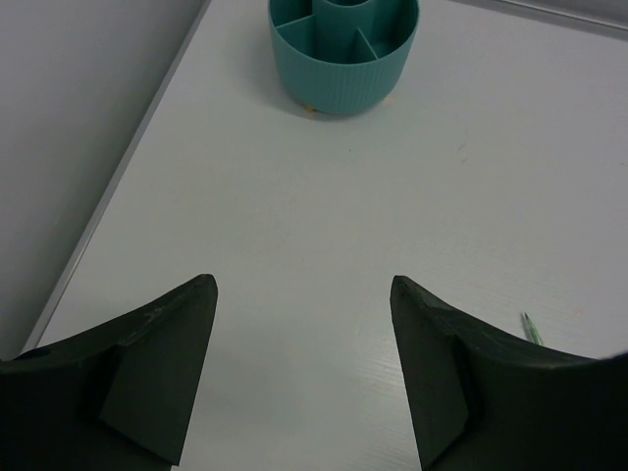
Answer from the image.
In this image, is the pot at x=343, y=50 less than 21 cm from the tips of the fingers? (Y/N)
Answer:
N
